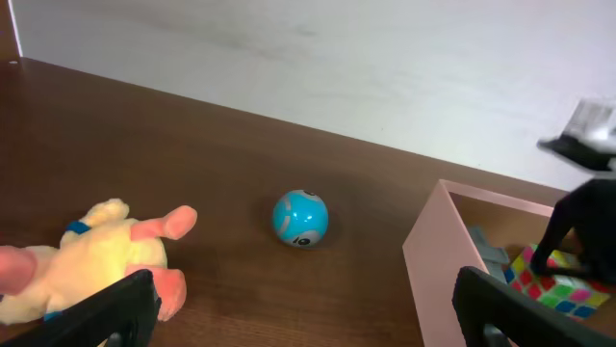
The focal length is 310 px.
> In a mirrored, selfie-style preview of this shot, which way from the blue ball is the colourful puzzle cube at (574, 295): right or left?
Left
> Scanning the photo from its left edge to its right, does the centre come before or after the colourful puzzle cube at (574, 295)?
Before
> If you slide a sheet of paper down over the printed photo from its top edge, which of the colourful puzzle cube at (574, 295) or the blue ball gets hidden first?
The blue ball
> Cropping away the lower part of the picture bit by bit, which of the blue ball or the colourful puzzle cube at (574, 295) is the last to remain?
The blue ball
